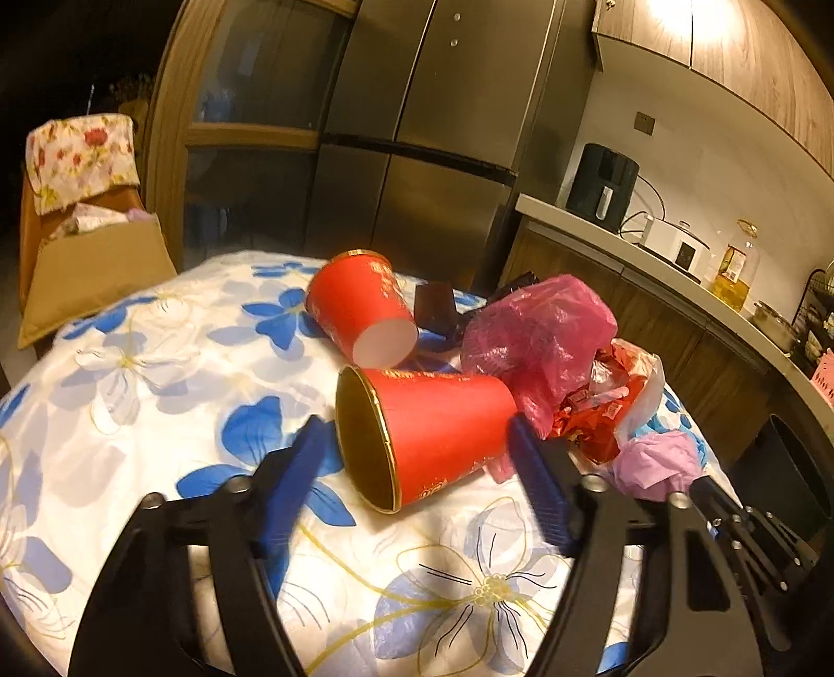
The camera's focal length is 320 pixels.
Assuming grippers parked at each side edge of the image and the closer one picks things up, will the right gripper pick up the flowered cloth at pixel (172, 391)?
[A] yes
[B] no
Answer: B
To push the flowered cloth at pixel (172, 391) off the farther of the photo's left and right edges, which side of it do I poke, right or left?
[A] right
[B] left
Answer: B
